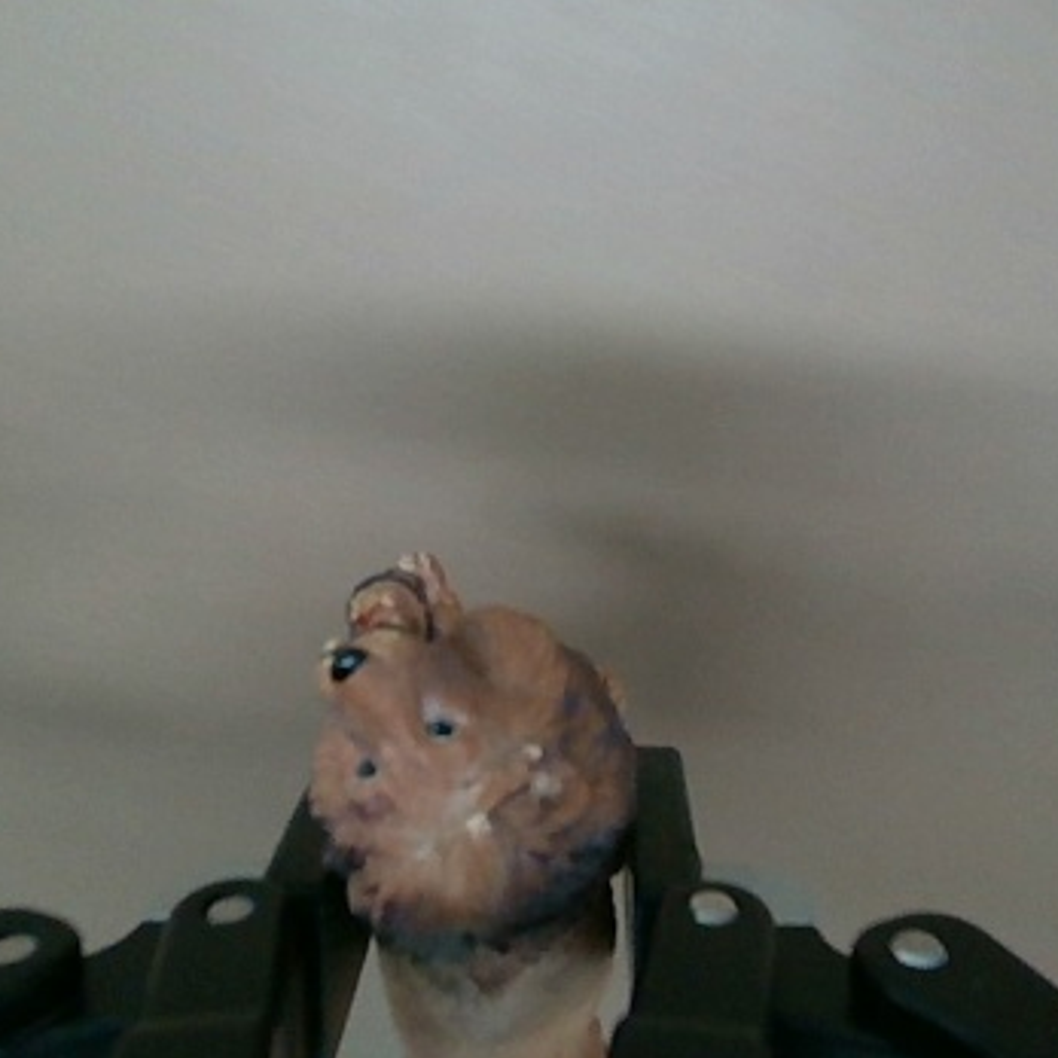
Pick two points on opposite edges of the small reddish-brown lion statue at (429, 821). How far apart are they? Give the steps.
True size: about 3.1 cm
Edge pixels: (312, 809), (622, 842)
Apparent size = sqrt((622 - 312)^2 + (842 - 809)^2) = 312 px
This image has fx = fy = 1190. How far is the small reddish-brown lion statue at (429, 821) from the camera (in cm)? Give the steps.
Depth = focal length * true size / apparent size = 1190 * 3.1 / 312 = 11.8 cm
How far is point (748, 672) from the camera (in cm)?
31.4
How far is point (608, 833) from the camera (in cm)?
11.7
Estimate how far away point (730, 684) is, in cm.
31.5
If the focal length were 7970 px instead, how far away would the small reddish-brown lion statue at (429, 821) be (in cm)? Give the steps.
Depth = focal length * true size / apparent size = 7970 * 3.1 / 312 = 79.2 cm
